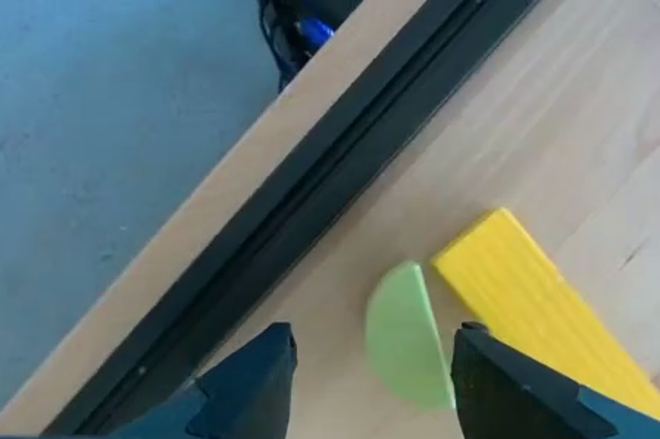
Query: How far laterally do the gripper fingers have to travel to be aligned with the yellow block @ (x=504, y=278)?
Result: Right: 0.039 metres
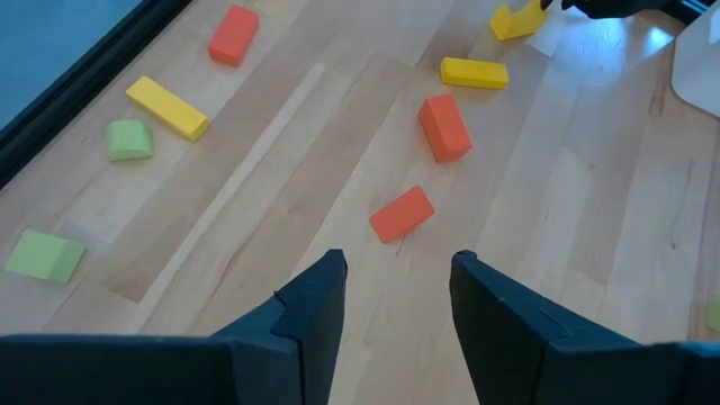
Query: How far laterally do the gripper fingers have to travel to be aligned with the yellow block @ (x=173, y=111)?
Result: Left: 0.183 metres
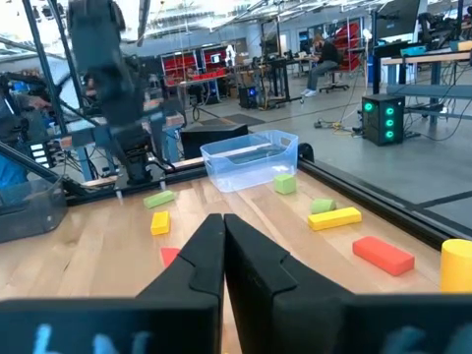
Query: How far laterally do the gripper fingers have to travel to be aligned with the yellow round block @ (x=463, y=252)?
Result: Right: 0.225 metres
